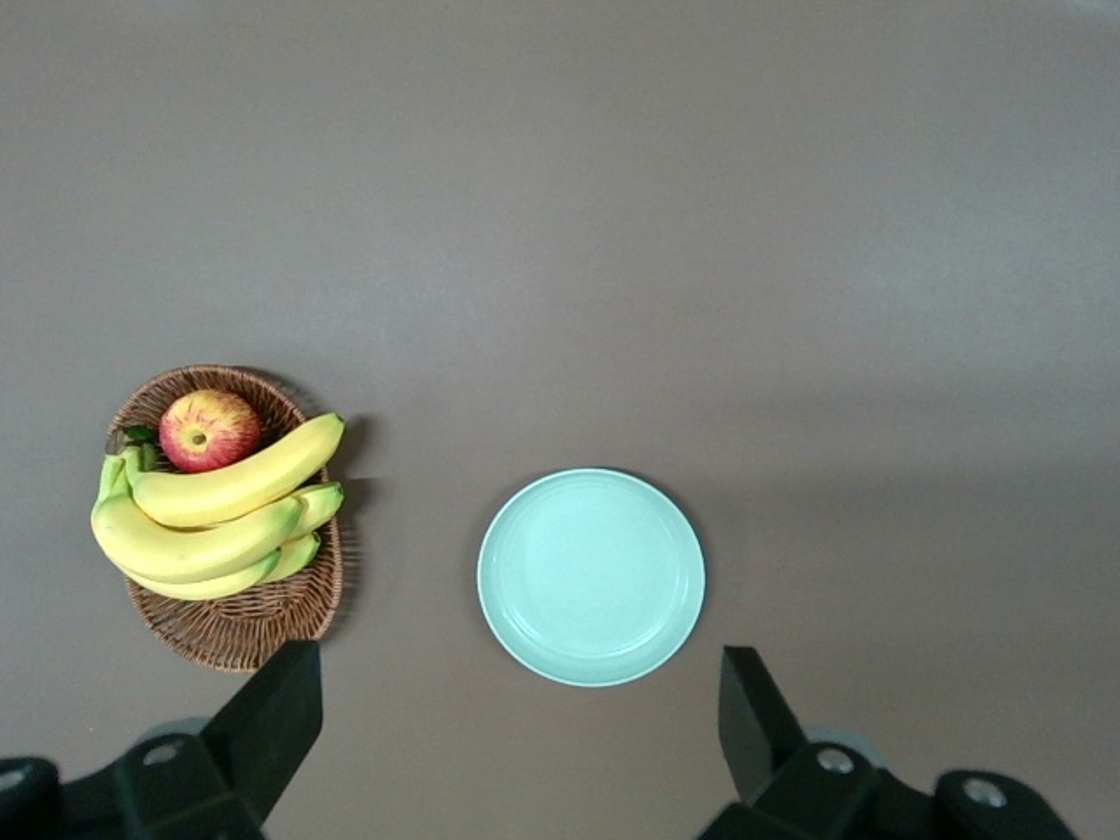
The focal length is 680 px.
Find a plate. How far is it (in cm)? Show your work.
Pixel: (592, 576)
Edges: (476, 578), (706, 578)
Size in pixels = 706 − 476 = 230 px
True size ≈ 20.2 cm
Depth = focal length × true size ÷ size in pixels = 680 × 20.2 ÷ 230 = 59.7 cm
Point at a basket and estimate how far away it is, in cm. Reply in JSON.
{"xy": [238, 630], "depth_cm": 63.1}
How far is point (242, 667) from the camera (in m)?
0.618
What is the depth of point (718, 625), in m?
0.616
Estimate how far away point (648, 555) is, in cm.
60.5
